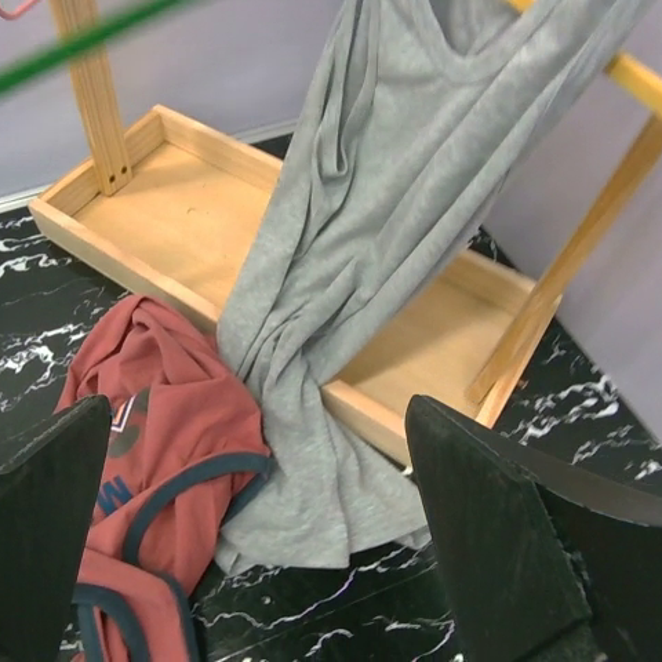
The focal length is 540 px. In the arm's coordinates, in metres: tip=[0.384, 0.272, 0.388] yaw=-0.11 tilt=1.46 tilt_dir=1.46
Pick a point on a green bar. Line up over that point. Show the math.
Green bar: pixel (75, 44)
Spot straight below the gripper: (259, 603)
Error right in the picture ≈ -0.097 m
Error up in the picture ≈ 0.224 m
Picture right, in the arm's axes = (cos(yaw), sin(yaw)) = (cos(-0.11), sin(-0.11)) = (0.994, -0.110)
Picture up, in the arm's axes = (-sin(yaw), cos(yaw)) = (0.110, 0.994)
Move = error right × picture right + error up × picture up = -0.097 × (0.994, -0.110) + 0.224 × (0.110, 0.994) = (-0.072, 0.233) m
Target = tip + move = (0.384, 0.272) + (-0.072, 0.233) = (0.312, 0.505) m
Length of the move = √((-0.072)² + 0.233²) = 0.244 m
Lined up already (within 0.02 m)? 0.244 ≥ 0.02, so no
